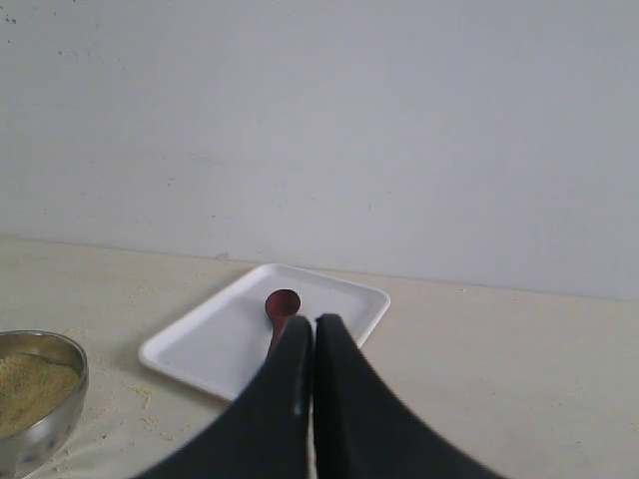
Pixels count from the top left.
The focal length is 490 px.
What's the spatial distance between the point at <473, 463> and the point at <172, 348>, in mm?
494 millimetres.
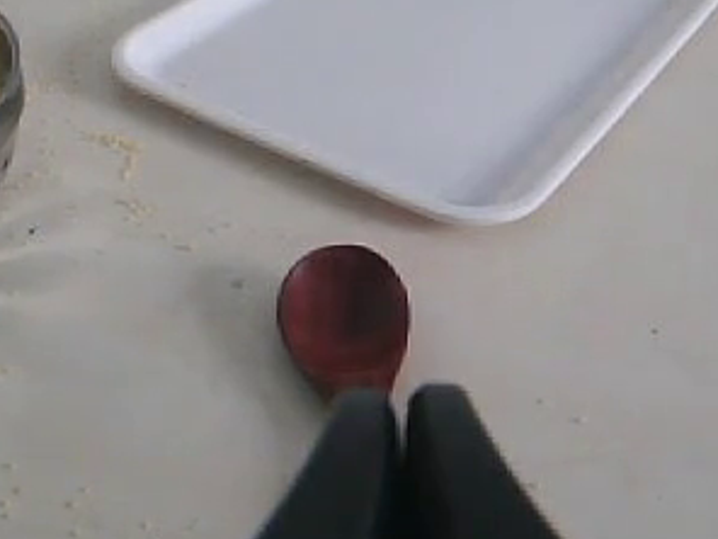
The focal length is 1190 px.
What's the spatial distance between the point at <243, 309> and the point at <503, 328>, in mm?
85 millimetres.
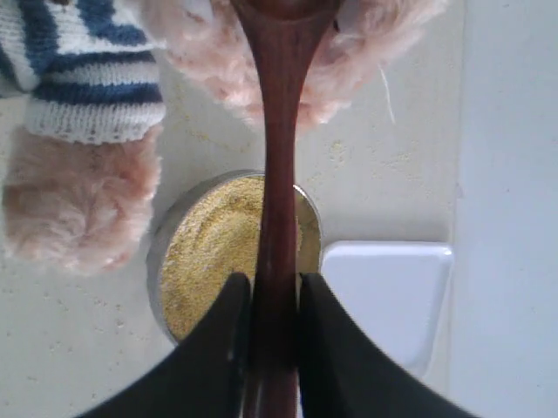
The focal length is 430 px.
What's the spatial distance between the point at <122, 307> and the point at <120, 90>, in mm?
217 millimetres.
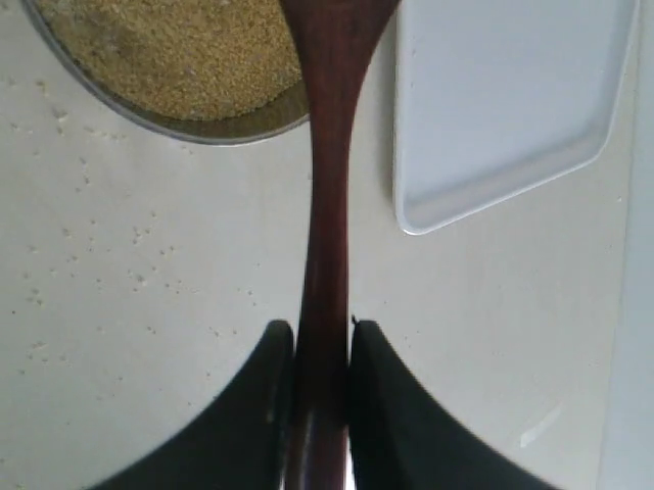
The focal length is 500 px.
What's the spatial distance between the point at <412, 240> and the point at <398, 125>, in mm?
99 millimetres.
